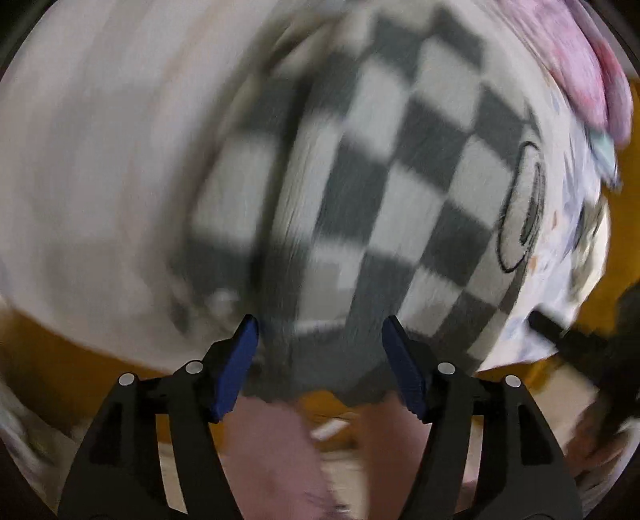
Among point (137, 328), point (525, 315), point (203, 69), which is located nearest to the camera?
point (203, 69)

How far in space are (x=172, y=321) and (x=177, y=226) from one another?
93 mm

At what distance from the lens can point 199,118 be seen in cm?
16.5

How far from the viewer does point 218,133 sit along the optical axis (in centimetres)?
17.3

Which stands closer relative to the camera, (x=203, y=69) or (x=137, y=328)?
(x=203, y=69)

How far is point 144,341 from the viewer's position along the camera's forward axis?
0.20m

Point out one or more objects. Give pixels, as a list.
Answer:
- grey-and-white checkered fleece garment (380, 180)
- pink quilt (580, 60)
- white bed blanket (100, 160)

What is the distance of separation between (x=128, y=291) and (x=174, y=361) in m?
0.09

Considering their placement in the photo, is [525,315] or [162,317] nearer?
[162,317]

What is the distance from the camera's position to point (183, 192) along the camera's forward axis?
17.9 centimetres

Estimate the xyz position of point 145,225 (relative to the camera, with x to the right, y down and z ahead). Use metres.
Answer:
(-0.152, -0.032, 0.177)

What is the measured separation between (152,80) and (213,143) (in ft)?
0.32

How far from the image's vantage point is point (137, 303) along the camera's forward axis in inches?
7.48

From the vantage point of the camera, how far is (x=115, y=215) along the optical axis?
164 millimetres

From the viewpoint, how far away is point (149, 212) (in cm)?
17.5

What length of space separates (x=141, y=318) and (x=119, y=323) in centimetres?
3.3

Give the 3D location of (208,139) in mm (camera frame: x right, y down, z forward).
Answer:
(-91, -101, 173)

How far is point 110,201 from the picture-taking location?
0.520ft
